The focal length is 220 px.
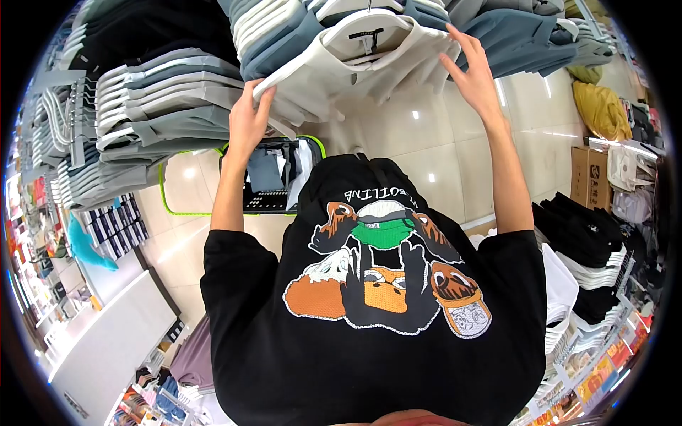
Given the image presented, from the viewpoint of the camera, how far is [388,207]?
1.142 feet

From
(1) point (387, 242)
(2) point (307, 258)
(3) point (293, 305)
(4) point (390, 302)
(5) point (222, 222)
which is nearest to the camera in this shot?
(4) point (390, 302)

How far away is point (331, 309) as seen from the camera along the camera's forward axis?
215mm

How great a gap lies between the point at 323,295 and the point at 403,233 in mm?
134

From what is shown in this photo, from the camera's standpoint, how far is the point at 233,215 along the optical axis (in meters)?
0.36

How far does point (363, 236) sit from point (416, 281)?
10.2 cm

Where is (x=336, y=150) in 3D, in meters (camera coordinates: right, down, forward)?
(-0.014, -0.383, 1.321)

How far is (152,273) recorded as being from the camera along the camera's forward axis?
1.71m

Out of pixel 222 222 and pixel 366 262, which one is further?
pixel 222 222

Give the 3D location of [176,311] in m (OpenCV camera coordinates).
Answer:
(-1.863, 1.137, 1.802)

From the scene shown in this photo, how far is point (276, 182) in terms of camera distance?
1.13 metres

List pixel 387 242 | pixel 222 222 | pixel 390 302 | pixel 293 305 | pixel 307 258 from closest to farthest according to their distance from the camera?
pixel 390 302
pixel 293 305
pixel 387 242
pixel 307 258
pixel 222 222

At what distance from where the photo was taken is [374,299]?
203 millimetres

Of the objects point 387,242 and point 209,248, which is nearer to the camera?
point 387,242

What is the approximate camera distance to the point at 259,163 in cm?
109.4

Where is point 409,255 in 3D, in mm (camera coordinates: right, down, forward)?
(87, 53, 255)

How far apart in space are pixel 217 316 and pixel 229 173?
0.24 metres

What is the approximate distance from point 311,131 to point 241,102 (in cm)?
101.3

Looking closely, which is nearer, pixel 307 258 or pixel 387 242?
pixel 387 242

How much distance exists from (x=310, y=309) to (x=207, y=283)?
20.4cm

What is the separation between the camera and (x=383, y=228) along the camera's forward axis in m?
0.31

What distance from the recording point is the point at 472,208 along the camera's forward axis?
144.2 cm

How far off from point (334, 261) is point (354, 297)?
0.272ft
